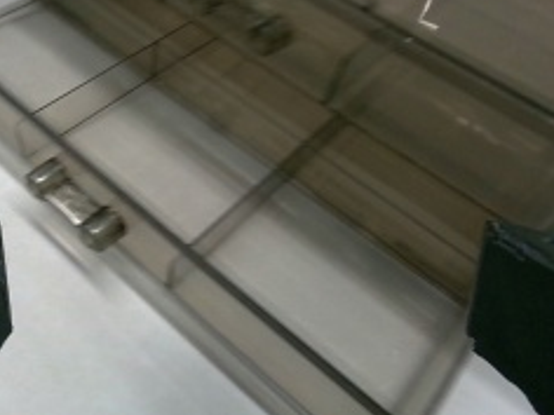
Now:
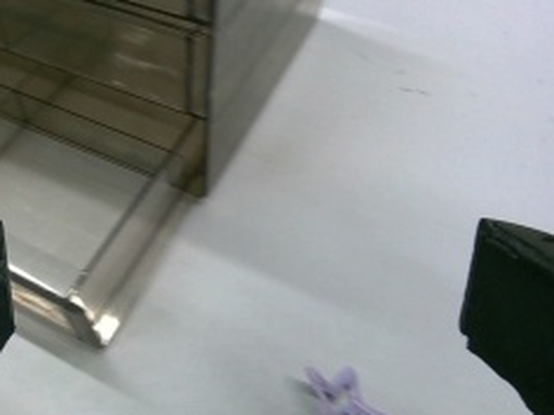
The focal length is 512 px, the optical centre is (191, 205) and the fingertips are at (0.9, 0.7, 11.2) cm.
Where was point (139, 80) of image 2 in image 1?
[481, 183]
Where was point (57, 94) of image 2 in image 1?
[336, 154]
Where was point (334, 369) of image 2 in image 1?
out of view
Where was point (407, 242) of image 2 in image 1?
out of view
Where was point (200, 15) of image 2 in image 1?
out of view
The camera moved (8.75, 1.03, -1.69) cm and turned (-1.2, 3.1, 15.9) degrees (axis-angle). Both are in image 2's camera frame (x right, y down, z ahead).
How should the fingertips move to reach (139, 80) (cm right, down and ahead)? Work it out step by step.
In image 1: (481, 183)
Lens distortion: small
With the camera's turn undone = (481, 183) rotated by (1.2, -3.1, -15.9) degrees = (429, 100)
Shift in x = 429 - 139 = 290 px
Pixels from centre = 429 - 191 = 238 px
Depth = (focal length * move right - pixels from centre * move ahead) / shift = (512 * 8.75 - 238 * (-1.69)) / 290 = (4480 - (-402.22)) / 290 = 4882.22 / 290 = 16.8 cm
Right of the camera = (x - centre x) * depth / focal length = (139 - 191) * 16.8 / 512 = -1.7 cm
Down from the camera = (y - centre y) * depth / focal length = (80 - 205) * 16.8 / 512 = -4.1 cm
Offset = (right, down, depth) - fingertips = (-1.7, -4.1, 16.8) - (0.9, 0.7, 11.2) = (-2.6, -4.8, 5.6) cm
Between the fingers? no
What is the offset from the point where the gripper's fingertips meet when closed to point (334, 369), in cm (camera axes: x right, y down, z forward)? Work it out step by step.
In image 1: out of view, so can't triangulate
Estimated depth ≈ 15.0 cm
Right of the camera = (x - centre x) * depth / focal length = (334 - 191) * 15.0 / 512 = 4.2 cm
Down from the camera = (y - centre y) * depth / focal length = (369 - 205) * 15.0 / 512 = 4.8 cm
Offset = (right, down, depth) - fingertips = (4.2, 4.8, 15.0) - (0.9, 0.7, 11.2) = (3.3, 4.1, 3.8) cm
Between the fingers? no
